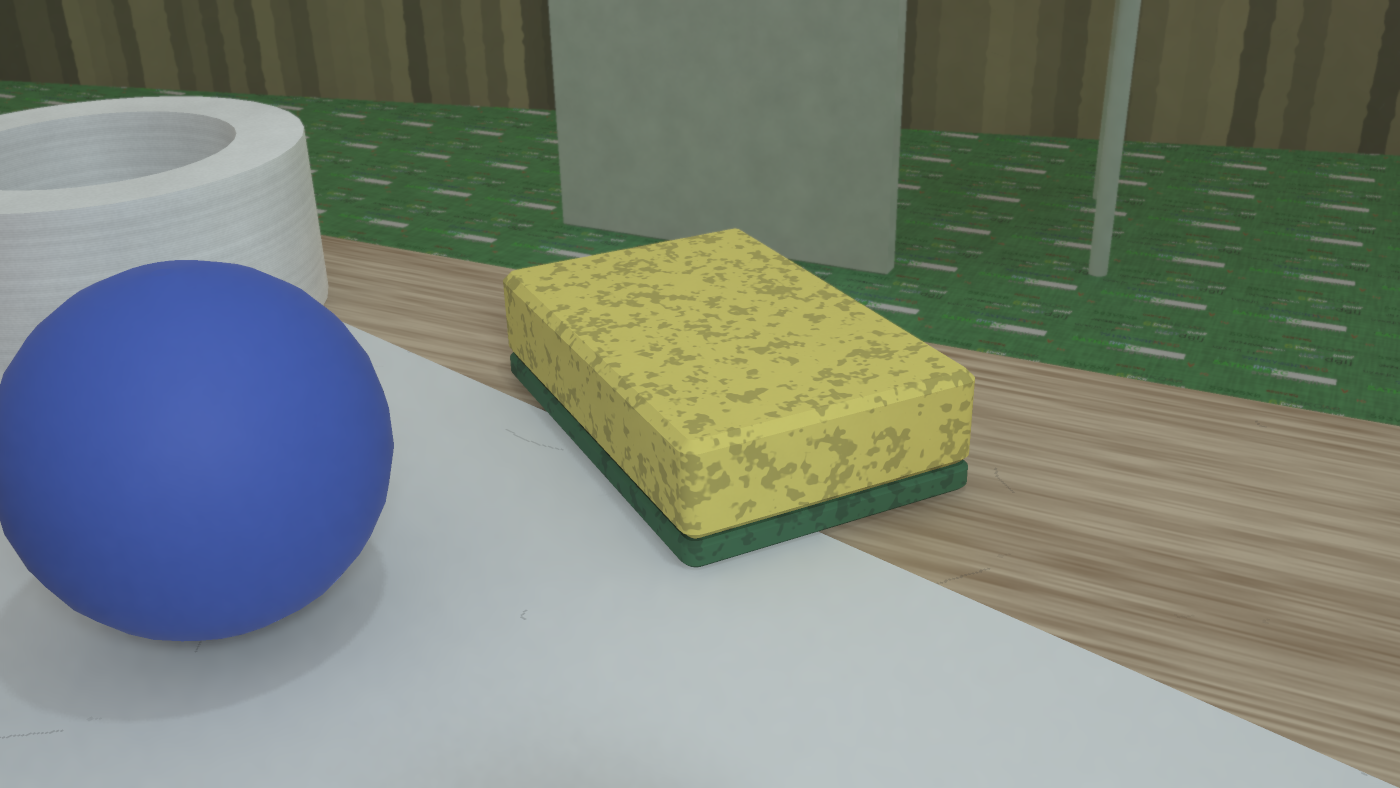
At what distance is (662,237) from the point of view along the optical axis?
222.4cm

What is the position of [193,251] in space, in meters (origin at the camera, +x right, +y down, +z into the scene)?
(-0.126, -0.035, 0.331)

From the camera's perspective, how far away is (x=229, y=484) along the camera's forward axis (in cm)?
20.6

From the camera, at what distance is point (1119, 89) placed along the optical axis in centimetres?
191.8

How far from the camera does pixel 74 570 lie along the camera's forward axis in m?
0.209

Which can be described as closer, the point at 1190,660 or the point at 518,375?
the point at 1190,660

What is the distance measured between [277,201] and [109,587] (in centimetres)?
16.3

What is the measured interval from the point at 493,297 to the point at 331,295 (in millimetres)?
48

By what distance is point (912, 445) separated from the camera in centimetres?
27.0

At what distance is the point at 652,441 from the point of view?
0.258m

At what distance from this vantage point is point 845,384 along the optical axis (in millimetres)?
267

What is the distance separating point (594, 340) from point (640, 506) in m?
0.040

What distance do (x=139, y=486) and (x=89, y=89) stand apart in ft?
11.449

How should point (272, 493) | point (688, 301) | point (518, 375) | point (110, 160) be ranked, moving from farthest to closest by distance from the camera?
point (110, 160) > point (518, 375) > point (688, 301) > point (272, 493)

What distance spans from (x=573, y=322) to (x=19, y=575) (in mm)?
123

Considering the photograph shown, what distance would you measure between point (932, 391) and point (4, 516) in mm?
168

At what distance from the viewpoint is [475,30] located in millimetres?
2987

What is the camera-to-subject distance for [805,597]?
249mm

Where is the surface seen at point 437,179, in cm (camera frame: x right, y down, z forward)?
(-50.6, -41.3, 256.3)

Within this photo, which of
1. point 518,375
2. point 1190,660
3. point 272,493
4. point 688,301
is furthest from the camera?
point 518,375

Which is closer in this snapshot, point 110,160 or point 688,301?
point 688,301

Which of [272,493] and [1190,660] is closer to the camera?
[272,493]

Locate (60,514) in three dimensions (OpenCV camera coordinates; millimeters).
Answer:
(-98, 19, 205)
